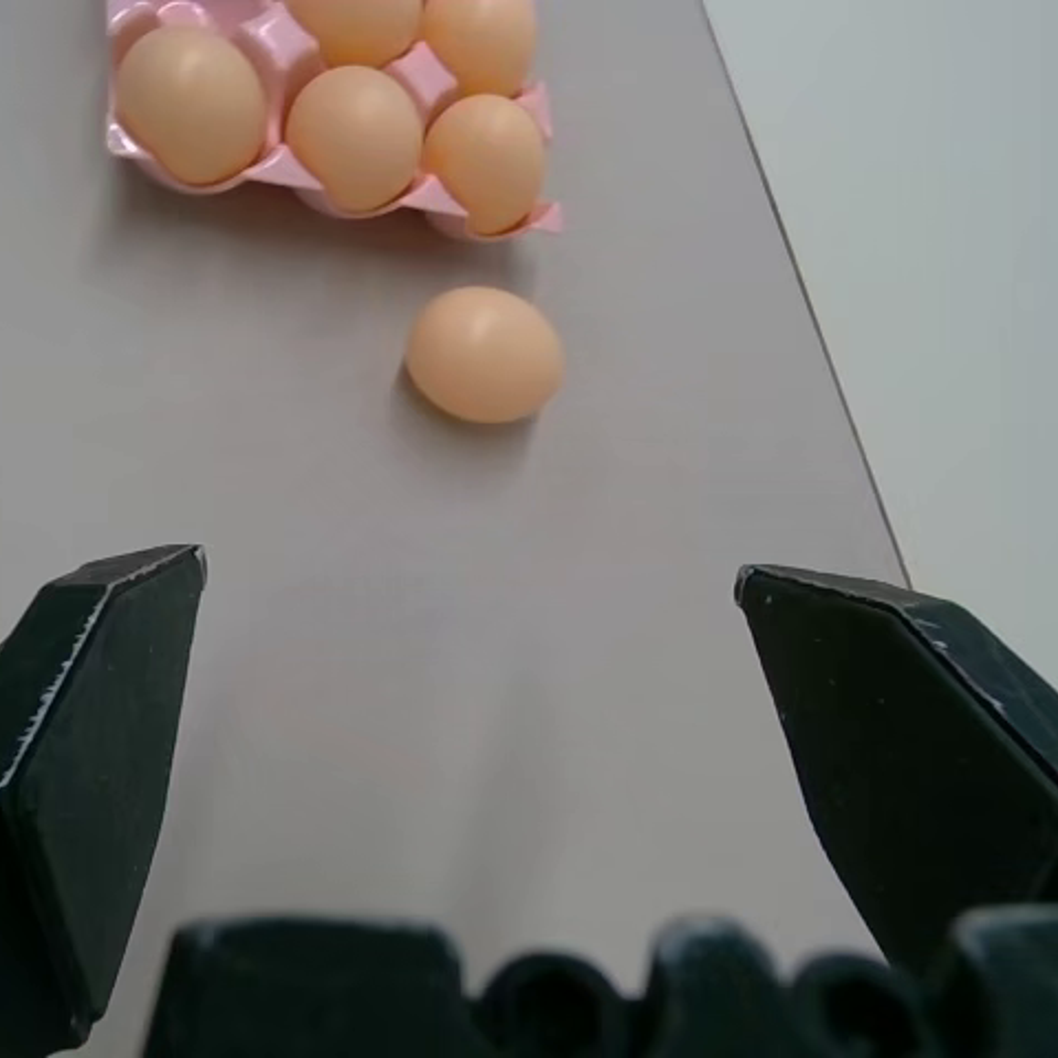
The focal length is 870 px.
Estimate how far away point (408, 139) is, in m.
0.244
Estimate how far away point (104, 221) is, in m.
0.244
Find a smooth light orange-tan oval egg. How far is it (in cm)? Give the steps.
Position in the image: (353, 131)
Opposite edges: (316, 80), (404, 190)
Span in pixels = sqrt((404 - 316)**2 + (190 - 80)**2) = 141 px
True span ~ 3.9 cm
Depth = focal length * true span / span in pixels = 870 * 3.9 / 141 = 24.1 cm
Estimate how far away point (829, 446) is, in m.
0.330
